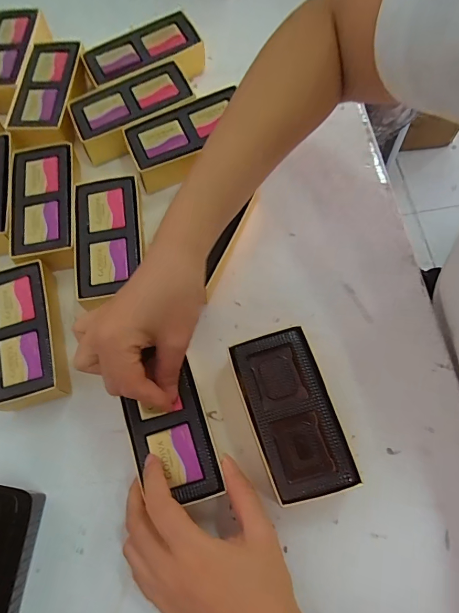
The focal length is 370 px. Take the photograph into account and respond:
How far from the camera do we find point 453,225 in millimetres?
1196

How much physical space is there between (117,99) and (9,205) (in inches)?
5.75

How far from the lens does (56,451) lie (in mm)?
277

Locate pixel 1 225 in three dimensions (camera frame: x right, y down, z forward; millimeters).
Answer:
(-202, -71, 321)

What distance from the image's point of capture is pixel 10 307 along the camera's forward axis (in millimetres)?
291

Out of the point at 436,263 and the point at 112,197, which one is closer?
the point at 112,197

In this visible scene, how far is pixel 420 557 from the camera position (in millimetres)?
248

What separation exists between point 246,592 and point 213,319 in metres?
0.193

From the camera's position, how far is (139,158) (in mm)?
346

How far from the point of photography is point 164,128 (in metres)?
0.361

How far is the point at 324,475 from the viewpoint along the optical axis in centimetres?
24.3

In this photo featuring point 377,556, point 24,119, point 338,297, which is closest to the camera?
point 377,556

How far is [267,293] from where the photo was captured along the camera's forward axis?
0.329 m

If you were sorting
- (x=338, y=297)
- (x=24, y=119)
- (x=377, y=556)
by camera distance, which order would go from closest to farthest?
(x=377, y=556) < (x=338, y=297) < (x=24, y=119)

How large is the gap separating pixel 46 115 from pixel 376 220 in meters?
0.325

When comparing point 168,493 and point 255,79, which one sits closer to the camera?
point 168,493

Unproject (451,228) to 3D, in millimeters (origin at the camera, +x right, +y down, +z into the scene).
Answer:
(621, -208, 1186)

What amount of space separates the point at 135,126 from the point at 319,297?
22.9cm

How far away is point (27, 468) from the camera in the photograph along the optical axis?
27.0 centimetres

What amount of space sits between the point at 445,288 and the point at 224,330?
168 millimetres

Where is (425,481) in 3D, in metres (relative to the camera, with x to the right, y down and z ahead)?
(0.136, 0.124, 0.268)

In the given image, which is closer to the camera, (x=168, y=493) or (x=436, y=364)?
(x=168, y=493)

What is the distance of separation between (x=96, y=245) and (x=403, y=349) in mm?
260
